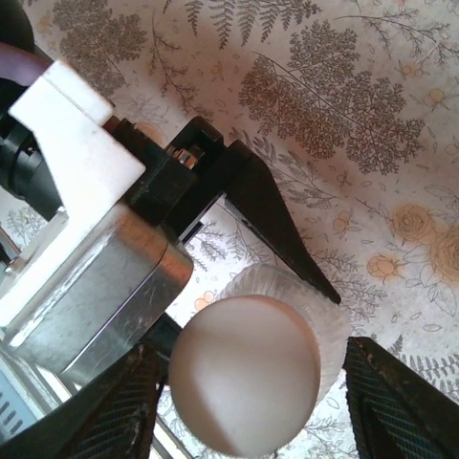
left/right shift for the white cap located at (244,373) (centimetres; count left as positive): 0.2
